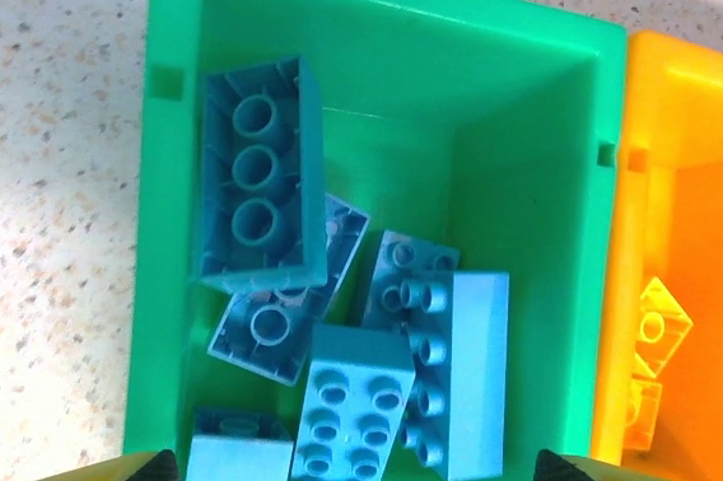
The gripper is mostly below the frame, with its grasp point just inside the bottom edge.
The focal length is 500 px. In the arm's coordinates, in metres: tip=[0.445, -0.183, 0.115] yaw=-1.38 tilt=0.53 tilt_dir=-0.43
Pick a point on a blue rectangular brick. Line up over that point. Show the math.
Blue rectangular brick: pixel (458, 309)
Where the gripper would land: (284, 390)
Gap right in the image ~ 0.045 m
Gap up in the image ~ 0.028 m
Image right, in the arm's axes = (cos(yaw), sin(yaw)) = (cos(-1.38), sin(-1.38)) = (0.190, -0.982)
Image up, in the arm's axes = (-sin(yaw), cos(yaw)) = (0.982, 0.190)
Move = gap right * image right + gap up * image up = 0.045 * (0.190, -0.982) + 0.028 * (0.982, 0.190) = (0.036, -0.039) m
Target = tip + move = (0.445, -0.183) + (0.036, -0.039) = (0.481, -0.222) m
Length of the move = sqrt(0.036**2 + (-0.039)**2) = 0.053 m
Lined up before the move (within 0.02 m)? 0.053 >= 0.02, so no
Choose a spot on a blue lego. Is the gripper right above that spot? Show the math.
Blue lego: pixel (264, 163)
Where the gripper would land: (284, 390)
Gap right in the image ~ -0.009 m
Gap up in the image ~ 0.070 m
Image right, in the arm's axes = (cos(yaw), sin(yaw)) = (cos(-1.38), sin(-1.38)) = (0.190, -0.982)
Image up, in the arm's axes = (-sin(yaw), cos(yaw)) = (0.982, 0.190)
Move = gap right * image right + gap up * image up = -0.009 * (0.190, -0.982) + 0.070 * (0.982, 0.190) = (0.067, 0.022) m
Target = tip + move = (0.445, -0.183) + (0.067, 0.022) = (0.512, -0.161) m
Length of the move = sqrt(0.067**2 + 0.022**2) = 0.071 m
Lined up (within 0.02 m)? 0.071 >= 0.02, so no
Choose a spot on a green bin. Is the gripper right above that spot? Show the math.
Green bin: pixel (472, 110)
Where the gripper would land: (284, 390)
Gap right in the image ~ 0.065 m
Gap up in the image ~ 0.096 m
Image right, in the arm's axes = (cos(yaw), sin(yaw)) = (cos(-1.38), sin(-1.38)) = (0.190, -0.982)
Image up, in the arm's axes = (-sin(yaw), cos(yaw)) = (0.982, 0.190)
Move = gap right * image right + gap up * image up = 0.065 * (0.190, -0.982) + 0.096 * (0.982, 0.190) = (0.107, -0.046) m
Target = tip + move = (0.445, -0.183) + (0.107, -0.046) = (0.552, -0.229) m
Length of the move = sqrt(0.107**2 + (-0.046)**2) = 0.116 m
Lined up (within 0.02 m)? 0.116 >= 0.02, so no
